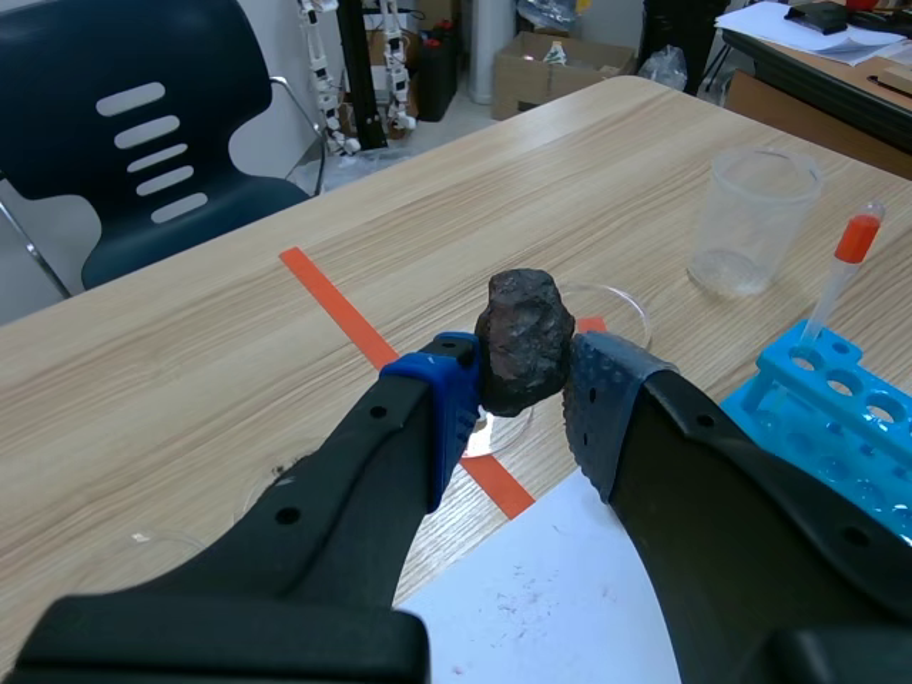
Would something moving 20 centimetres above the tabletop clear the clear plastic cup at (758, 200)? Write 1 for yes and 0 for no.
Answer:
1
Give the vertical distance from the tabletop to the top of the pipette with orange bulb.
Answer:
15.8 centimetres
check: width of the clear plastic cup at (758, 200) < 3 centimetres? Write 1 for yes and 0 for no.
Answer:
0
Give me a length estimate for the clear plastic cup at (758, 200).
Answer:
11.0 centimetres
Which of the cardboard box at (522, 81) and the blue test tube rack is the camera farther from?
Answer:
The cardboard box
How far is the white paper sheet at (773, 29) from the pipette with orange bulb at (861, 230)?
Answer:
84.7 centimetres
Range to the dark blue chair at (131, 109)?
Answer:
90.8 centimetres
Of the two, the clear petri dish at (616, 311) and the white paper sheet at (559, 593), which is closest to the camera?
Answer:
The white paper sheet
